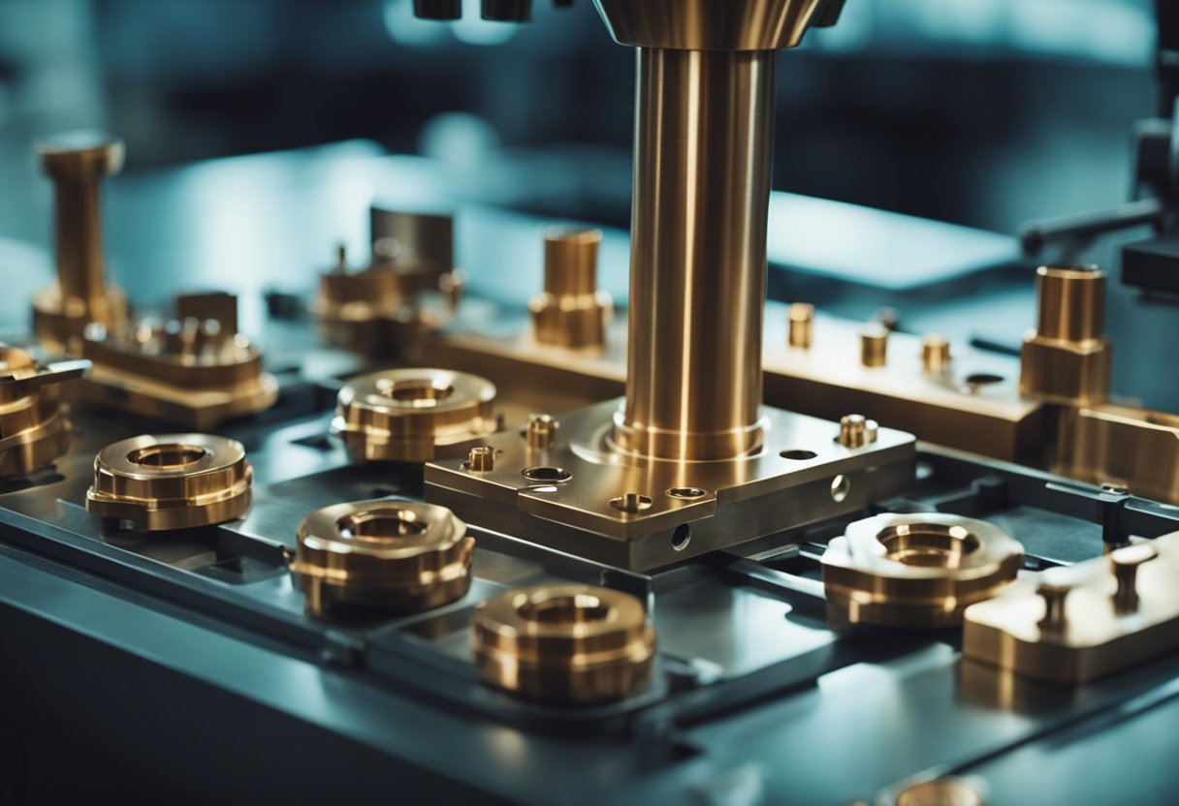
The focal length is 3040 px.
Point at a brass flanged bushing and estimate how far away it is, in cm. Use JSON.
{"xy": [915, 570], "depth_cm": 81.0}
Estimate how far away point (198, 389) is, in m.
1.015
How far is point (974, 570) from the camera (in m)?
0.812
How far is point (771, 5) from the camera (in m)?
0.855
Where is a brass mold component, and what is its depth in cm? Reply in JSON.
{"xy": [78, 238], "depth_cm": 111.9}
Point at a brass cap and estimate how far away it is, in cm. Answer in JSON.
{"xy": [563, 643], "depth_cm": 75.0}
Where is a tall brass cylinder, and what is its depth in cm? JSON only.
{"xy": [698, 252], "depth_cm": 87.9}
